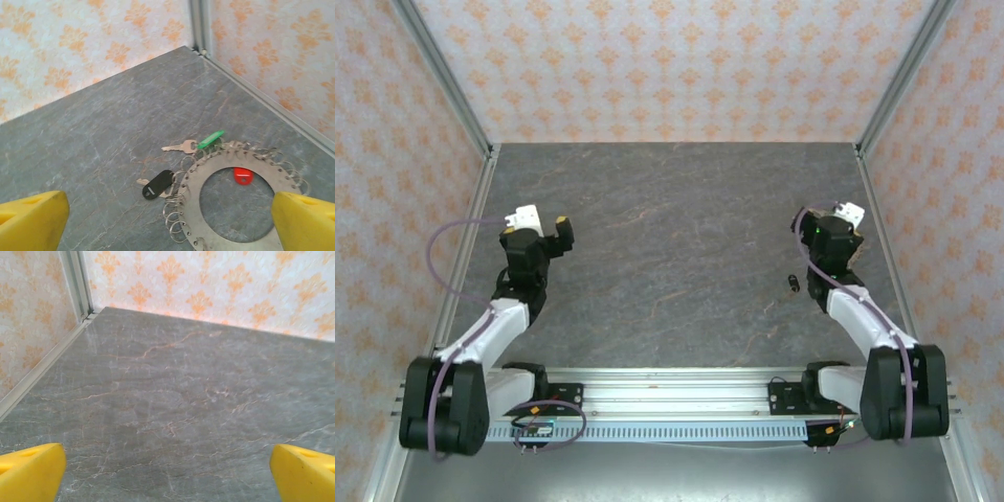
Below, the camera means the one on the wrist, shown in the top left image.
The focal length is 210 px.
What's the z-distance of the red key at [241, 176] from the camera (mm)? 255
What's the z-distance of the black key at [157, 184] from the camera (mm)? 267
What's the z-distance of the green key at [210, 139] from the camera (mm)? 290
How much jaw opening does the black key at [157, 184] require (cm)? 2.1
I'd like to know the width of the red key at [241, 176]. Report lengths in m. 0.023
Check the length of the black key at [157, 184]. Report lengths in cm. 4.9
